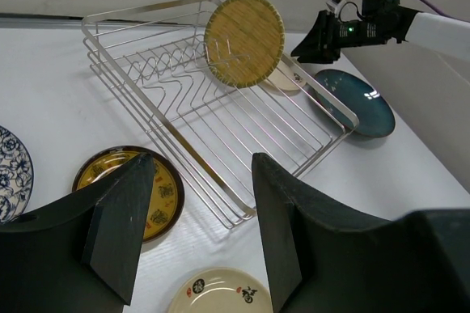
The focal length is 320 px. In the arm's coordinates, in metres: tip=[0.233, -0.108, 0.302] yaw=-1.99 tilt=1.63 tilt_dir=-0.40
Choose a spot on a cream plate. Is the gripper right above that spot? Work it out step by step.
Cream plate: at (221, 289)
Spot straight below the gripper: (130, 306)
Offset right in the image ≈ 0.109 m
Offset up in the image ≈ 0.027 m
Image right, in the arm's axes = (cos(yaw), sin(yaw)) = (cos(-1.99), sin(-1.99)) = (-0.407, -0.913)
Image up, in the arm's axes = (-sin(yaw), cos(yaw)) = (0.913, -0.407)
Move = offset right · image right + offset up · image up = 0.109 · (-0.407, -0.913) + 0.027 · (0.913, -0.407) = (-0.020, -0.111) m
New position = tip + move = (0.233, -0.108) + (-0.020, -0.111) = (0.213, -0.219) m
Length of the move = √((-0.020)² + (-0.111)²) = 0.113 m
Lined up (within 0.02 m)? 0.113 ≥ 0.02, so no
